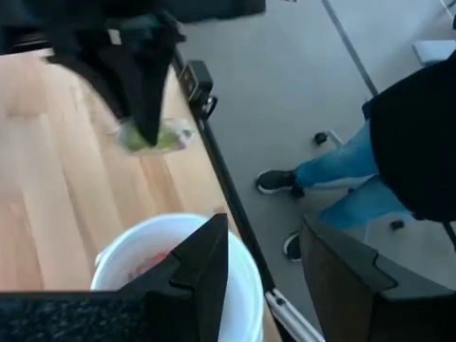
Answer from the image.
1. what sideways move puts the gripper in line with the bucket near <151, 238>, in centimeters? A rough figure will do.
I'd say 9 centimeters left.
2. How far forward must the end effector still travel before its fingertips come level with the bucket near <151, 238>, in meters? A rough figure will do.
0.16 meters ahead.
